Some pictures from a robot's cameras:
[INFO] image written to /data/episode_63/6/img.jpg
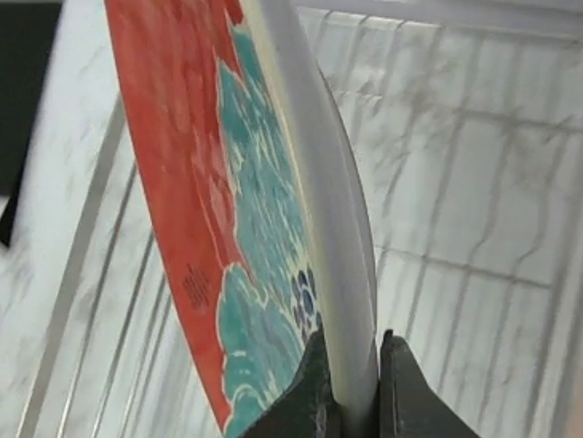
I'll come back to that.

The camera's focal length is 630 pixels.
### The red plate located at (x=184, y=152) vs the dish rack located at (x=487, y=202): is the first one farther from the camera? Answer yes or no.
No

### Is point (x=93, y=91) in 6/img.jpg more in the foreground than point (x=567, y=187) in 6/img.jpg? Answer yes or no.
No

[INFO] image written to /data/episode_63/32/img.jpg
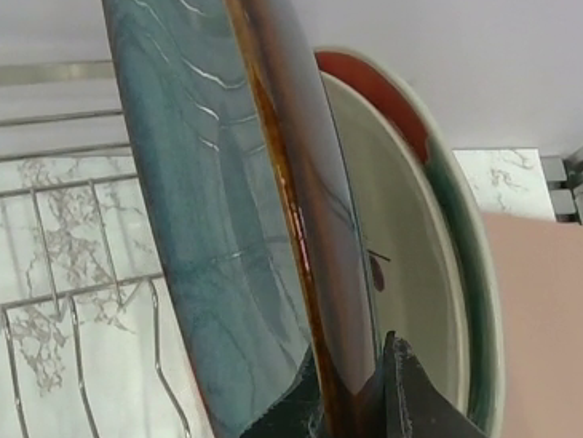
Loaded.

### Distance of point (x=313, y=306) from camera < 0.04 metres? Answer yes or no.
No

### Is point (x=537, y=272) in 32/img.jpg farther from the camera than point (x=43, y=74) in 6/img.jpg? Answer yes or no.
No

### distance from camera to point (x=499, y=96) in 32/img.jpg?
0.406 metres

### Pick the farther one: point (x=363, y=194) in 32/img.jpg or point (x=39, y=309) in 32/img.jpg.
Point (x=39, y=309) in 32/img.jpg

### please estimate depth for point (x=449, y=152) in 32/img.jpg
0.193 metres

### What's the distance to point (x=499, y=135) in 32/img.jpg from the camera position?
0.466 metres

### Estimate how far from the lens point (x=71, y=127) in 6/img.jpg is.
0.577 metres

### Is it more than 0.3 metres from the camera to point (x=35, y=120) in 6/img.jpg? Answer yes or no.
Yes

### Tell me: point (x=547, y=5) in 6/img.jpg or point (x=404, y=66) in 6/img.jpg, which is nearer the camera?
Point (x=547, y=5) in 6/img.jpg

